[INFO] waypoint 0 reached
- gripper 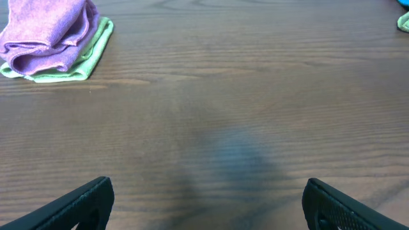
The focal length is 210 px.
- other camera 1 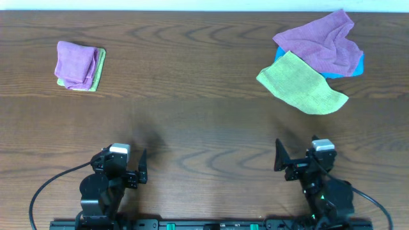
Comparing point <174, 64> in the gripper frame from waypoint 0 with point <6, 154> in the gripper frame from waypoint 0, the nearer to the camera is point <6, 154> in the gripper frame from waypoint 0.
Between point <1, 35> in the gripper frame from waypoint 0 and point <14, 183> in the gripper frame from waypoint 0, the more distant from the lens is point <1, 35> in the gripper frame from waypoint 0.
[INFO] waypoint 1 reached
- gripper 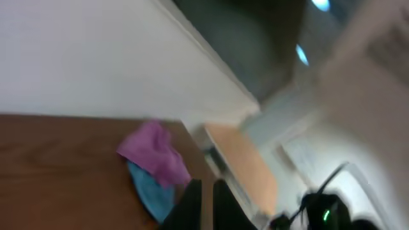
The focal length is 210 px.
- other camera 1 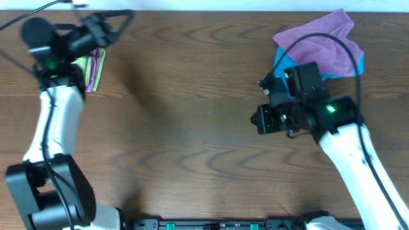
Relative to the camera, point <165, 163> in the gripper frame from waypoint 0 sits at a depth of 0.225 metres.
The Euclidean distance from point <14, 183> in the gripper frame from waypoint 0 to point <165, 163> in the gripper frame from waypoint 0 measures 0.158 metres.
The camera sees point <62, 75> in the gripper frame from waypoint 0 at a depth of 0.302 metres.
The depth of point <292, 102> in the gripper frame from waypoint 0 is 0.275 metres.
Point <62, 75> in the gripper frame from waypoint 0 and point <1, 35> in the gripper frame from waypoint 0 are 0.076 metres apart.
